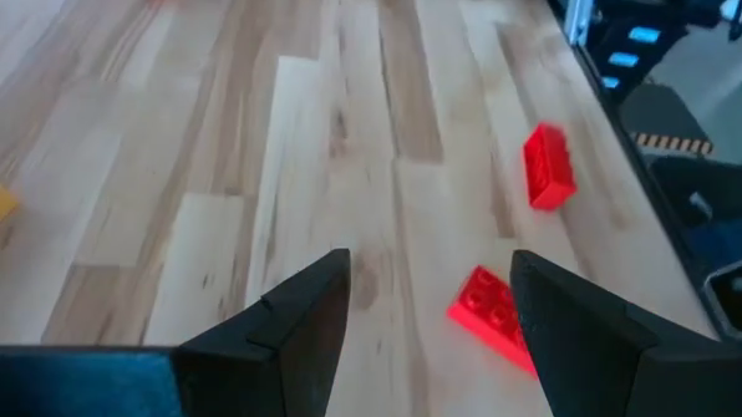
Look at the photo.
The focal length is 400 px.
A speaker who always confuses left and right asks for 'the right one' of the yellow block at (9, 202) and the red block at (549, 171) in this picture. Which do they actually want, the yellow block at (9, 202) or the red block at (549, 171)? the yellow block
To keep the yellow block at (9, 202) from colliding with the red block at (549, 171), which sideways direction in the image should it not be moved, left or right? right
